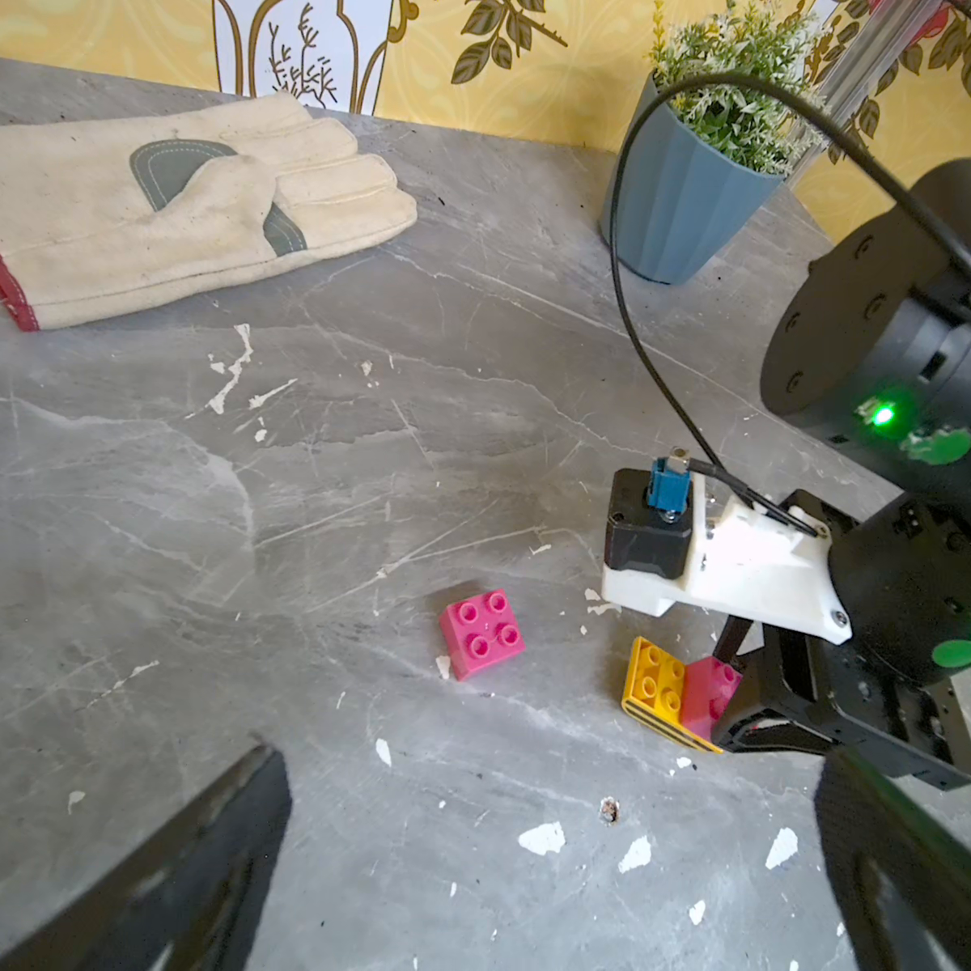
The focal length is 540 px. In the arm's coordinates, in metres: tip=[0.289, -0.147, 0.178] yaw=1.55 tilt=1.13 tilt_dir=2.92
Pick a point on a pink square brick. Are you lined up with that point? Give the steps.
Pink square brick: at (482, 632)
Where the gripper would land if it went straight down: (383, 838)
Gap right in the image ≈ 0.030 m
Gap up in the image ≈ 0.078 m
Image right, in the arm's axes = (cos(yaw), sin(yaw)) = (cos(1.55), sin(1.55)) = (0.021, 1.000)
Image up, in the arm's axes = (-sin(yaw), cos(yaw)) = (-1.000, 0.021)
Move = gap right · image right + gap up · image up = 0.030 · (0.021, 1.000) + 0.078 · (-1.000, 0.021) = (-0.077, 0.032) m
New position = tip + move = (0.289, -0.147) + (-0.077, 0.032) = (0.212, -0.115) m
Distance to move = √((-0.077)² + 0.032²) = 0.083 m
Lined up (within 0.02 m)? 0.083 ≥ 0.02, so no
